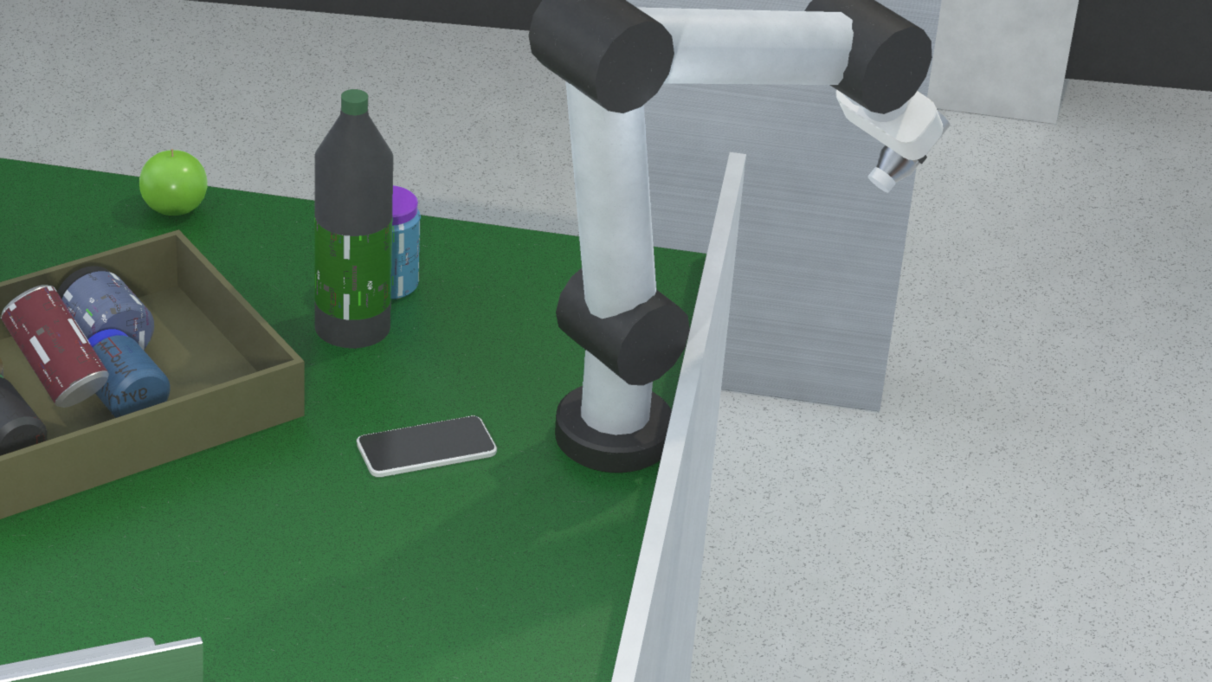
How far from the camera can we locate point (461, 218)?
15.940 ft

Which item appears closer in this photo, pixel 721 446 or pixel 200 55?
pixel 721 446

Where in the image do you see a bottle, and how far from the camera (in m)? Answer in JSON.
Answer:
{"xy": [353, 228], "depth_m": 3.040}

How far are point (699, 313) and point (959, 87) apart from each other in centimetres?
237.1

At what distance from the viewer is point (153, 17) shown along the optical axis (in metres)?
5.382

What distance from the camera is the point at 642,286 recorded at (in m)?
2.864

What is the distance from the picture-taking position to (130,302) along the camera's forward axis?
303.8cm

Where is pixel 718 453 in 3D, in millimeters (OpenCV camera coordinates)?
(179, 179, 4346)

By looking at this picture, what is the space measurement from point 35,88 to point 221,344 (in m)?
2.166

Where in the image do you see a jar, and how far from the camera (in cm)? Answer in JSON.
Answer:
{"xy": [106, 305], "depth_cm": 302.9}

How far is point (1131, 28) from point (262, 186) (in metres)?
1.738

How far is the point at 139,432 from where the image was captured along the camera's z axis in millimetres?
2898

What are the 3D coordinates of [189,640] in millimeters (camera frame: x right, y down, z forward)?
(-372, 267, 2425)

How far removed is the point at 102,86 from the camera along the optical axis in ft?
16.907

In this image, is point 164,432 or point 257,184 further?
point 257,184

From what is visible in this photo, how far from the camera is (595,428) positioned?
298.0cm

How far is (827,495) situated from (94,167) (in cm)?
153.4

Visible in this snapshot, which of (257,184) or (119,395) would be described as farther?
(257,184)

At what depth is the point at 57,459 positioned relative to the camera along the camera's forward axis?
9.354 ft
